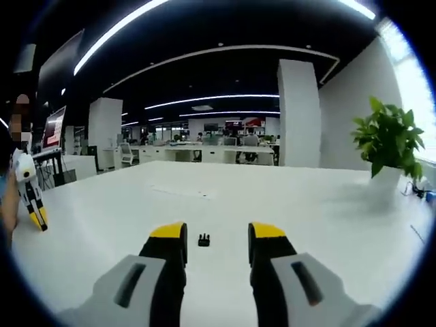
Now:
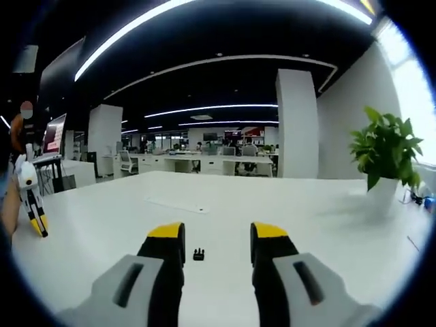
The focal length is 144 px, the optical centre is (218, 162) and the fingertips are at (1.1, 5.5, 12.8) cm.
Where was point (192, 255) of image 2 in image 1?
[197, 240]
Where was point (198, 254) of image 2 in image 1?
[203, 240]
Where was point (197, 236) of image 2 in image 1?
[202, 221]
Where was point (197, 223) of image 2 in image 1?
[201, 210]
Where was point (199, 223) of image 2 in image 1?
[203, 210]
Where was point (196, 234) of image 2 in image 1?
[201, 220]
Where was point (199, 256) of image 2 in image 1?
[204, 242]
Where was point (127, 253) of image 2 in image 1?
[129, 253]
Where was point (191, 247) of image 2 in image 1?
[195, 233]
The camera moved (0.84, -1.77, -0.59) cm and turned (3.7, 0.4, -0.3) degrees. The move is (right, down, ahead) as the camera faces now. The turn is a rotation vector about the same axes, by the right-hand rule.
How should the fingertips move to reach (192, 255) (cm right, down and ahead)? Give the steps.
Match in image 1: (197, 240)
Lens distortion: too large to triangulate
Estimated depth ≈ 23.1 cm
Right of the camera ≈ -4.9 cm
Down from the camera ≈ 17.7 cm
Offset = (right, down, depth) - fingertips = (-4.9, 17.7, 23.1) - (1.1, 5.5, 12.8) = (-6.0, 12.2, 10.3) cm
Would the fingertips close on that exact spot? no
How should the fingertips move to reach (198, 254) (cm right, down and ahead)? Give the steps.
Match in image 1: (203, 240)
Lens distortion: too large to triangulate
Estimated depth ≈ 22.9 cm
Right of the camera ≈ -3.7 cm
Down from the camera ≈ 17.3 cm
Offset = (right, down, depth) - fingertips = (-3.7, 17.3, 22.9) - (1.1, 5.5, 12.8) = (-4.8, 11.8, 10.1) cm
Would the fingertips close on that exact spot? no
